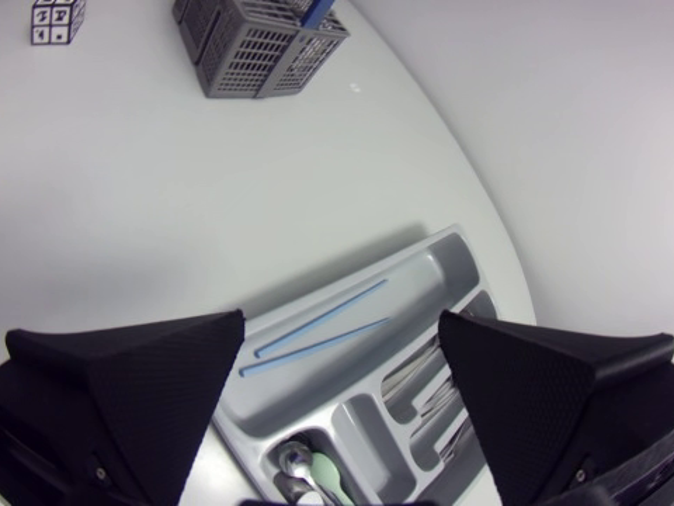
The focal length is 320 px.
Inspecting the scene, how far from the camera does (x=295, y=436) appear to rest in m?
0.224

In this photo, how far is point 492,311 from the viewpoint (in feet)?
1.272

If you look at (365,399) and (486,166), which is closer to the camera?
(365,399)

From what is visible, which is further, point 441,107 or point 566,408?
point 441,107

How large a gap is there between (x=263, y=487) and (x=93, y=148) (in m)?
0.315

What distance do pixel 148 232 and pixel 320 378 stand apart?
19.7 cm

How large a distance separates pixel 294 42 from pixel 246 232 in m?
0.203

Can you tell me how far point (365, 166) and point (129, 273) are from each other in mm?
324

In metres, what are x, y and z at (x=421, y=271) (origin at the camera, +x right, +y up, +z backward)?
(0.112, -0.026, -0.410)

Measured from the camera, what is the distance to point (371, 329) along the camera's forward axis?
33.0 centimetres

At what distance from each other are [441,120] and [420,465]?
671 millimetres

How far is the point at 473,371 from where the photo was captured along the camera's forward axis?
0.259 feet

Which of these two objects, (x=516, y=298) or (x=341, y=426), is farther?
(x=516, y=298)

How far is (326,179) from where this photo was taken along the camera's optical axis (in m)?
0.374

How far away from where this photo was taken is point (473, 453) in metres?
0.317

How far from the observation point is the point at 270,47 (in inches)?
10.93

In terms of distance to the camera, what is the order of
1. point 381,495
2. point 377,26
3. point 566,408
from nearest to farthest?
point 566,408, point 381,495, point 377,26

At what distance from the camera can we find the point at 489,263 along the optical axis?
0.540m

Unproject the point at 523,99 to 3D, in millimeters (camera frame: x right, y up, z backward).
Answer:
(393, 321, -534)

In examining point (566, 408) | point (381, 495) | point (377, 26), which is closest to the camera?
point (566, 408)

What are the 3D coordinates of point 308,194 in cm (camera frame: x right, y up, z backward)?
(-3.2, 6.4, -34.8)

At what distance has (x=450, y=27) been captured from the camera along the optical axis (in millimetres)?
573

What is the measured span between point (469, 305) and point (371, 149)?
0.262 metres
